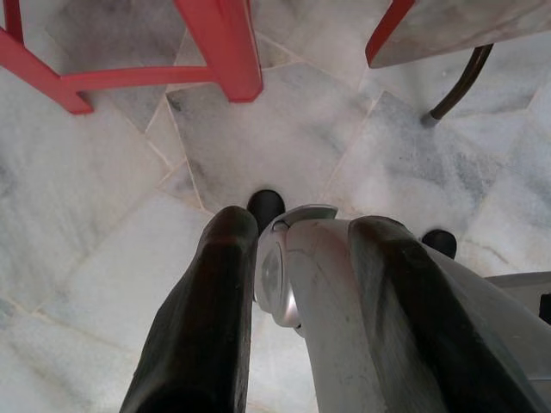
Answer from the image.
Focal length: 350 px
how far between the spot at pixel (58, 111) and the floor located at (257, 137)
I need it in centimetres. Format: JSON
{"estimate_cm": 34.2}
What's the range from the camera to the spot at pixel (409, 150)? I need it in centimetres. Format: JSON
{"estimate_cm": 64.1}
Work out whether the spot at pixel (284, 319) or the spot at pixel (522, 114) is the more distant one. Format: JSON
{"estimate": "spot at pixel (522, 114)"}
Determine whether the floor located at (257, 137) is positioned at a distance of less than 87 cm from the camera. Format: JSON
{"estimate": true}
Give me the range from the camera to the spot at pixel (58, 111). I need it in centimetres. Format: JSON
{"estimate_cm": 59.8}
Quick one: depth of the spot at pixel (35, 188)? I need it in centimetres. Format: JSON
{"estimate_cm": 61.0}
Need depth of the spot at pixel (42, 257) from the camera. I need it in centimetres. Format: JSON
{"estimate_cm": 61.7}
